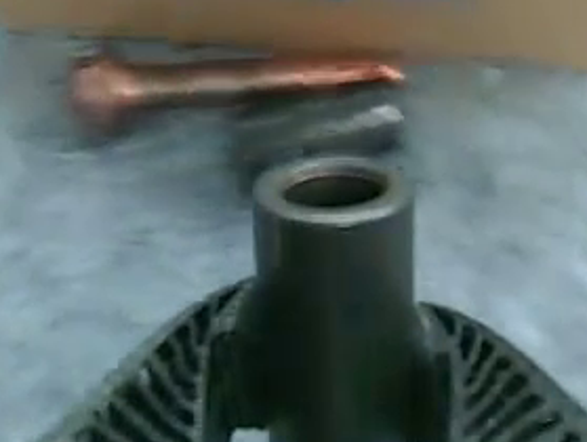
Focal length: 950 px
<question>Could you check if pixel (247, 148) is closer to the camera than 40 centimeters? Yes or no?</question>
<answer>yes</answer>
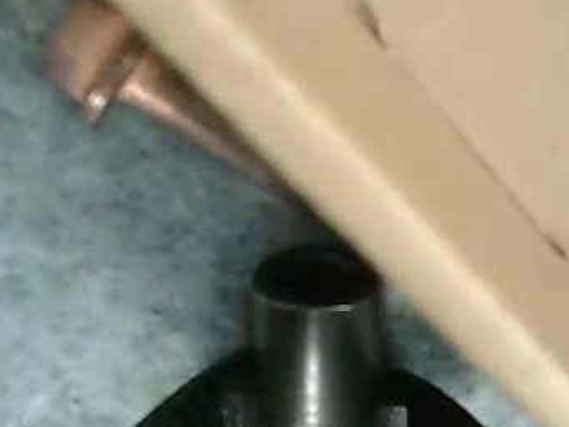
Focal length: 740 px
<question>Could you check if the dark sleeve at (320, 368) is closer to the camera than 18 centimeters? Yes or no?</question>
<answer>yes</answer>
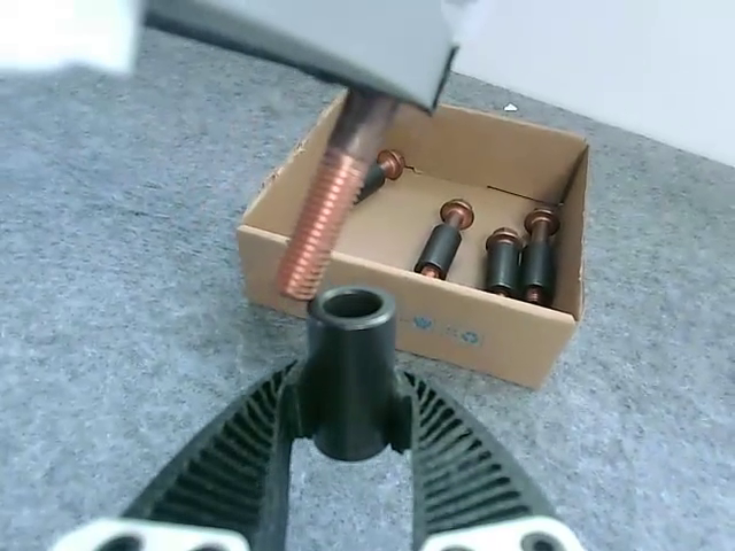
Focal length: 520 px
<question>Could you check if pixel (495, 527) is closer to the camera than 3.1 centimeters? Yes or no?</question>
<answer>no</answer>
